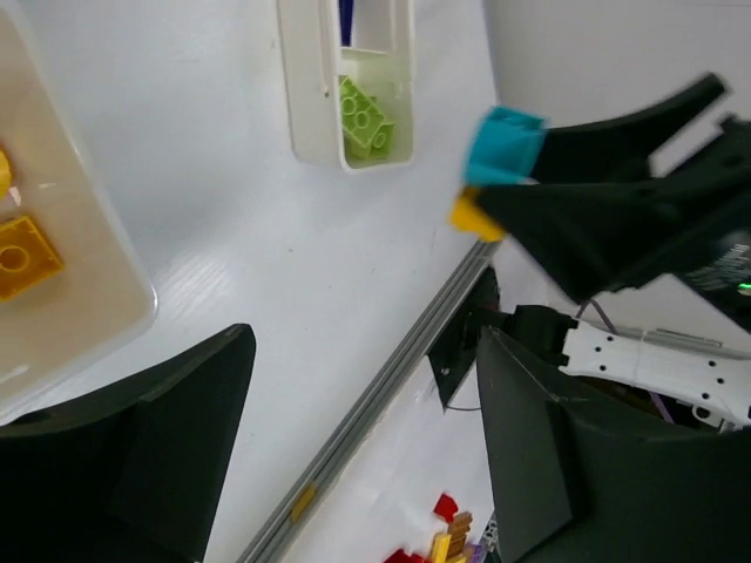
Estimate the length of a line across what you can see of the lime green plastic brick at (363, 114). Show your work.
Physical size ≈ 4.8 cm
Edge pixels: (361, 91), (367, 152)
Size in pixels = sqrt((367 - 361)^2 + (152 - 91)^2) = 61 px
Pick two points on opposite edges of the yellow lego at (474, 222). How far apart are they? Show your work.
Physical size ≈ 3.1 cm
Edge pixels: (459, 197), (486, 241)
Size in pixels = sqrt((486 - 459)^2 + (241 - 197)^2) = 52 px
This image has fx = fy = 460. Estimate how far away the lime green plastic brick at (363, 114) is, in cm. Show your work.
Distance = focal length * physical size / size in pixels = 460 * 4.8 / 61 = 36.2 cm
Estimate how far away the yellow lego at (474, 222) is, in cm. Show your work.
Distance = focal length * physical size / size in pixels = 460 * 3.1 / 52 = 27.4 cm
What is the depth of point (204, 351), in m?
0.118
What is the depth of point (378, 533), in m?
0.577
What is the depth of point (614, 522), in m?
0.061
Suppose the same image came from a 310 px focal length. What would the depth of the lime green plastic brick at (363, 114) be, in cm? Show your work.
Distance = focal length * physical size / size in pixels = 310 * 4.8 / 61 = 24.4 cm
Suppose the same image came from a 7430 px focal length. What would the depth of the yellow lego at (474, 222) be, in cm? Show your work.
Distance = focal length * physical size / size in pixels = 7430 * 3.1 / 52 = 442.9 cm
